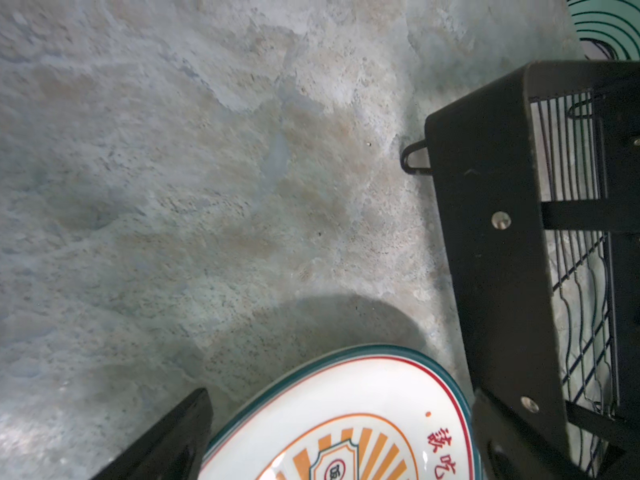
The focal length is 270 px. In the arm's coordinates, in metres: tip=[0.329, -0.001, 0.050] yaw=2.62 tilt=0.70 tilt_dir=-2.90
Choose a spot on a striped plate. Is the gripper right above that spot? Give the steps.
Striped plate: pixel (367, 415)
Where the gripper would land: (305, 371)
Offset right in the picture: about 0.039 m
Offset up in the picture: about -0.035 m
Picture right, in the arm's axes = (cos(yaw), sin(yaw)) = (cos(2.62), sin(2.62)) = (-0.867, 0.498)
Picture up, in the arm's axes = (-sin(yaw), cos(yaw)) = (-0.498, -0.867)
Move = offset right * picture right + offset up * picture up = 0.039 * (-0.867, 0.498) + (-0.035) * (-0.498, -0.867) = (-0.016, 0.050) m
Goal = tip + move = (0.329, -0.001) + (-0.016, 0.050) = (0.313, 0.049) m
Distance to move = sqrt((-0.016)^2 + 0.050^2) = 0.052 m
Lined up (within 0.02 m)? 0.052 >= 0.02, so no
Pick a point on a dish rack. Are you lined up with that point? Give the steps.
Dish rack: pixel (561, 217)
Where the gripper would land: (305, 371)
Offset right in the picture: about 0.091 m
Offset up in the picture: about 0.061 m
Picture right, in the arm's axes = (cos(yaw), sin(yaw)) = (cos(2.62), sin(2.62)) = (-0.867, 0.498)
Picture up, in the arm's axes = (-sin(yaw), cos(yaw)) = (-0.498, -0.867)
Move = offset right * picture right + offset up * picture up = 0.091 * (-0.867, 0.498) + 0.061 * (-0.498, -0.867) = (-0.109, -0.008) m
Goal = tip + move = (0.329, -0.001) + (-0.109, -0.008) = (0.220, -0.009) m
Distance to move = sqrt((-0.109)^2 + (-0.008)^2) = 0.109 m
Lined up (within 0.02 m)? 0.109 >= 0.02, so no
